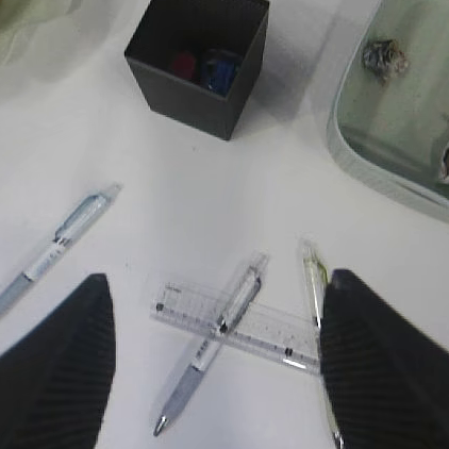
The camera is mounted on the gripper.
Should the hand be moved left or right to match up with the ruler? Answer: right
